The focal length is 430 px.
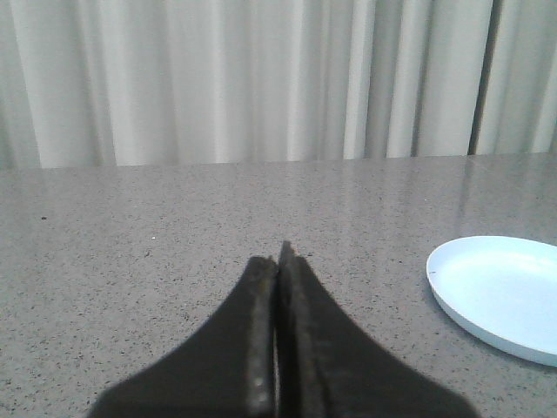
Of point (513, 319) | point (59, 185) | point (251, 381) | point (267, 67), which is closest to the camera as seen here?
point (251, 381)

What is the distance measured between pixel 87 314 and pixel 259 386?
37.0cm

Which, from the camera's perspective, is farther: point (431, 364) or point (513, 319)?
point (513, 319)

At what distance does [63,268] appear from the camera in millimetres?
451

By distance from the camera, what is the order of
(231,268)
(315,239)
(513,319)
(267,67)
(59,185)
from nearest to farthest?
1. (513,319)
2. (231,268)
3. (315,239)
4. (59,185)
5. (267,67)

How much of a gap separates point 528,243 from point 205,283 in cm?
34.5

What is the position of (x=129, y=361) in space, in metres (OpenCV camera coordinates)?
(-0.115, 0.132, 0.330)

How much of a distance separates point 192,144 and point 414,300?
1.628ft

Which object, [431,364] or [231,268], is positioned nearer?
[431,364]

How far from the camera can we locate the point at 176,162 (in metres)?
0.779

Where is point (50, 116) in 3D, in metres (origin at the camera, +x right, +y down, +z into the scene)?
(-0.377, -0.121, 0.708)

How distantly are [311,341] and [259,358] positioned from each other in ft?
0.035

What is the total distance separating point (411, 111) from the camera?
0.790 metres

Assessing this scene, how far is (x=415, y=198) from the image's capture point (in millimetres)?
623

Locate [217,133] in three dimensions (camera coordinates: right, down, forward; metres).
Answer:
(-0.110, -0.099, 0.753)

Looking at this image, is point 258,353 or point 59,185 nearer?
point 258,353

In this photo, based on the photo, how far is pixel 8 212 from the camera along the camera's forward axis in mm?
582

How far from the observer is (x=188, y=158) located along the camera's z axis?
2.545ft

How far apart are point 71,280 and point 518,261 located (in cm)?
46.1

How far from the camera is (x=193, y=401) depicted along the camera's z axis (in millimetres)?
56

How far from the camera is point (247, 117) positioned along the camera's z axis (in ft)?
2.485

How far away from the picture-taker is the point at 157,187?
0.667 metres

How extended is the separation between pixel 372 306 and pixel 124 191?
427 mm
